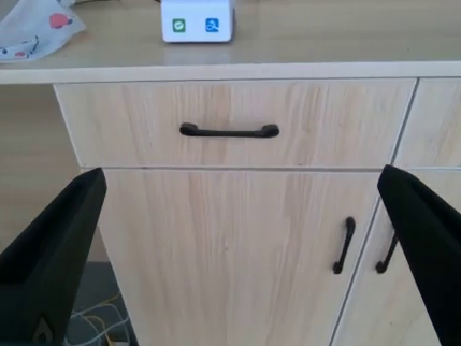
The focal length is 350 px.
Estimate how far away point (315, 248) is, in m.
0.634
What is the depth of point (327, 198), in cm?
55.2
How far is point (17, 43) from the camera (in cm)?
45.5
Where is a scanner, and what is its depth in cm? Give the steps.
Pixel: (195, 20)
Opposite edges: (161, 20), (234, 20)
Span in pixels = 234 - 161 = 73 px
True span ≈ 9.7 cm
Distance from the camera = focal length × true span / span in pixels = 350 × 9.7 / 73 = 46.5 cm
